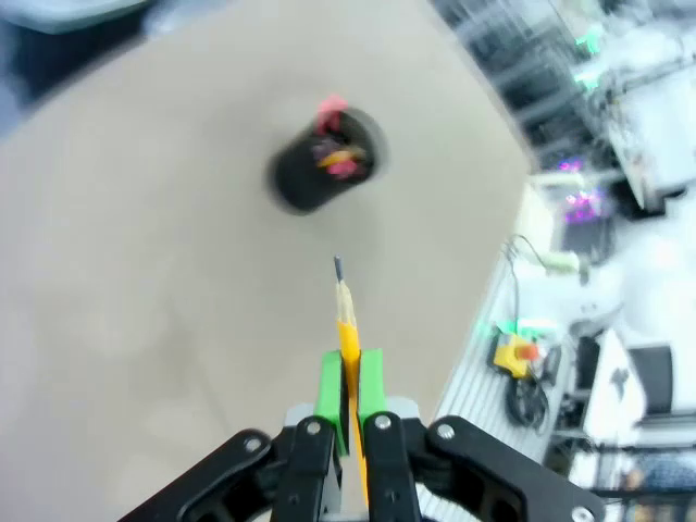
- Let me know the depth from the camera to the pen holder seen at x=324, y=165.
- 35.0 cm
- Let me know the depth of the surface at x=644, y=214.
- 235.1 cm
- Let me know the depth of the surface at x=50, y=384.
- 26.5 cm
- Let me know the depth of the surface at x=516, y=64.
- 213.5 cm
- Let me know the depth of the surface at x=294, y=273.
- 43.0 cm
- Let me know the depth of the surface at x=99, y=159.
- 31.9 cm
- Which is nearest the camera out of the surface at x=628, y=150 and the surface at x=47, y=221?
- the surface at x=47, y=221
